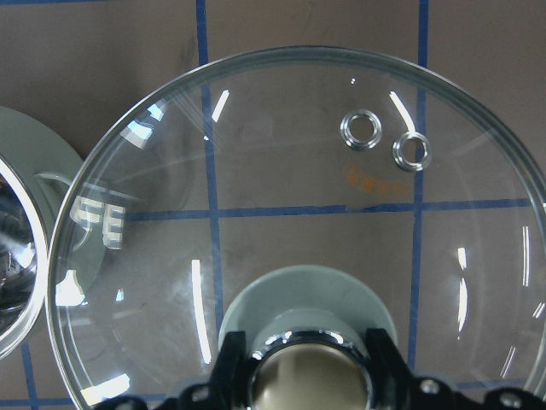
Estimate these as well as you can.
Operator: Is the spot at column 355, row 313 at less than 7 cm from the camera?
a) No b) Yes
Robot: a) No
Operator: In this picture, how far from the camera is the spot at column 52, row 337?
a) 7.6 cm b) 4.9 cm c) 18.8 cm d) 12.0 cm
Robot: c) 18.8 cm
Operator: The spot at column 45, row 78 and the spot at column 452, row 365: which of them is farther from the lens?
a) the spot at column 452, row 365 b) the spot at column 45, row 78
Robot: a) the spot at column 452, row 365
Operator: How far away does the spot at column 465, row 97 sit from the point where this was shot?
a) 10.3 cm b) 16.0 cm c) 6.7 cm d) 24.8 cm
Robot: b) 16.0 cm
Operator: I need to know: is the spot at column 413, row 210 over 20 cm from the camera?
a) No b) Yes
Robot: b) Yes
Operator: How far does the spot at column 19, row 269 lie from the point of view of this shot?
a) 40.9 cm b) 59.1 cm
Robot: a) 40.9 cm
